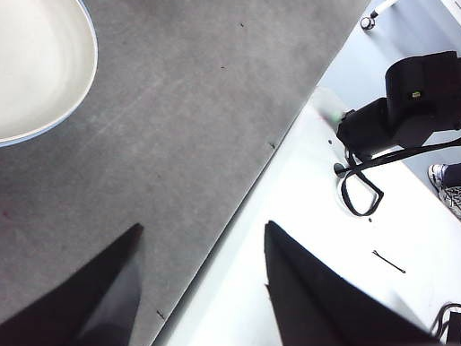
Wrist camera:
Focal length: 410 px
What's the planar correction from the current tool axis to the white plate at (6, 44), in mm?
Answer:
152 mm left / 28 mm up
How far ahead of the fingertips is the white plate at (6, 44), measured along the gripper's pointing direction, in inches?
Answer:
approx. 8.3 in
